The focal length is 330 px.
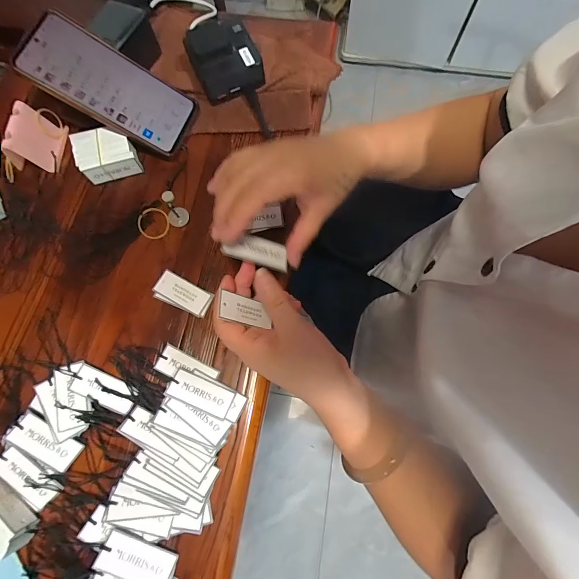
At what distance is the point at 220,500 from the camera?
285mm

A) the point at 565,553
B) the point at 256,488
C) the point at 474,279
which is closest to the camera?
the point at 565,553

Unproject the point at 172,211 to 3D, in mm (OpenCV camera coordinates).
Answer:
(-126, -83, 356)

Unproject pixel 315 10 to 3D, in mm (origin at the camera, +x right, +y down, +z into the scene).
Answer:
(106, -1140, 1357)

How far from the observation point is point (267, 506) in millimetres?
909

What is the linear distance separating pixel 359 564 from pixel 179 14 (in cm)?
118.1

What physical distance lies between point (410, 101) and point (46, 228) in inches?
56.90

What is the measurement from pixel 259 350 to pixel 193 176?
0.750 ft

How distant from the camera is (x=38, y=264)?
0.348 metres

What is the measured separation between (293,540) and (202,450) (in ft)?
2.580

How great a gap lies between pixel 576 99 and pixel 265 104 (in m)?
0.290

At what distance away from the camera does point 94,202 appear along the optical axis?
0.369 metres

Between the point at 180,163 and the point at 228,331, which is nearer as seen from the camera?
the point at 228,331

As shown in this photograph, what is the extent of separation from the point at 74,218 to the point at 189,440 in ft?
0.879

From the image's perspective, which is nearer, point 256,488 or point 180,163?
point 180,163

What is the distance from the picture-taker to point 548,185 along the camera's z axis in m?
0.189

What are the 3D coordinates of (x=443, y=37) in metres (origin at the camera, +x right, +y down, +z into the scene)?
(0.538, -0.884, 1.169)

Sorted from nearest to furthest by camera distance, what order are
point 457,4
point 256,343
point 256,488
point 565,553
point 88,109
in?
point 565,553, point 256,343, point 88,109, point 256,488, point 457,4

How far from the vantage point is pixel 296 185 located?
25.1 centimetres

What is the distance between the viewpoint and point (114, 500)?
27.3 centimetres

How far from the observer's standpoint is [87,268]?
34.8 cm

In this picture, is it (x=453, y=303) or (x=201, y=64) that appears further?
(x=201, y=64)

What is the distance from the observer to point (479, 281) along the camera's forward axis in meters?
0.221
